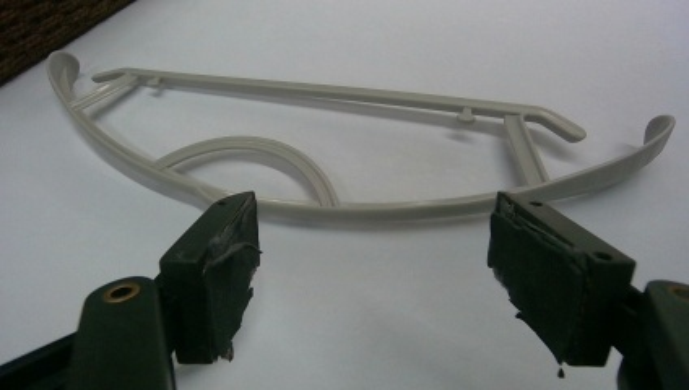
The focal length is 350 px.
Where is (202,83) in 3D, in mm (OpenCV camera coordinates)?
(-108, -85, 269)

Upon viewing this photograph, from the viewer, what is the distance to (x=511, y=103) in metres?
0.227

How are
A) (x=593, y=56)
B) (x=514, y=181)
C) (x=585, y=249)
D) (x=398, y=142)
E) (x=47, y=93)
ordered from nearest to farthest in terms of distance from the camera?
(x=585, y=249) < (x=514, y=181) < (x=398, y=142) < (x=593, y=56) < (x=47, y=93)

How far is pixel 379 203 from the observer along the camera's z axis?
0.625 feet

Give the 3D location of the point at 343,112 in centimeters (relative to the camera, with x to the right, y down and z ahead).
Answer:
(0.0, -5.5, 23.8)

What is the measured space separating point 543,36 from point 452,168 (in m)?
0.145

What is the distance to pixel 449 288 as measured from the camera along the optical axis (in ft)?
0.541

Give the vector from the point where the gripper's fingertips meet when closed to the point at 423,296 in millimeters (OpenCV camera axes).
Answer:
(28, 41, 52)

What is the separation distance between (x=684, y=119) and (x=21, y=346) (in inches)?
14.92

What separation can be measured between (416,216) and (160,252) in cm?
14.1

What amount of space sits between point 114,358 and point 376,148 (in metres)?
0.182

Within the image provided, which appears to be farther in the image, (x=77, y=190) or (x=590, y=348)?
(x=77, y=190)

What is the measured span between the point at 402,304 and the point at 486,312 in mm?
37

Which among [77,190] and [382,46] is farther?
[382,46]

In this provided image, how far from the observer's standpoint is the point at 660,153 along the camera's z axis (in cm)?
19.5

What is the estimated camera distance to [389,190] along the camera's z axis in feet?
0.653

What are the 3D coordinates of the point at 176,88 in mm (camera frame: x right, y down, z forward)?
(-131, -83, 275)

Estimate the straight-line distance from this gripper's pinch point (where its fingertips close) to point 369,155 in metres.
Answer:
0.107

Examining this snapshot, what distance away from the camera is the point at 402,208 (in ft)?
0.608

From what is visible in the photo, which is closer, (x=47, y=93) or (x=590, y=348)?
(x=590, y=348)

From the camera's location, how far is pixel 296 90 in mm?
251

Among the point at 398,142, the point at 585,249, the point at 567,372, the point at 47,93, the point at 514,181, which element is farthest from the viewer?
the point at 47,93

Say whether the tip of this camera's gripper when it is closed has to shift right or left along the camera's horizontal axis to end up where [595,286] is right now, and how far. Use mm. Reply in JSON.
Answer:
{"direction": "right", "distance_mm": 39}

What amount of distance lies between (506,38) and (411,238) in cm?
18.4

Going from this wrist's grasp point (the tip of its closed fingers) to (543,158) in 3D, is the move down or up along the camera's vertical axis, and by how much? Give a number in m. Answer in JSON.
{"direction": "up", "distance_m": 0.027}

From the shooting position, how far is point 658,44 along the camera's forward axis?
24.2 centimetres

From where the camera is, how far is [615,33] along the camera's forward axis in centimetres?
25.4
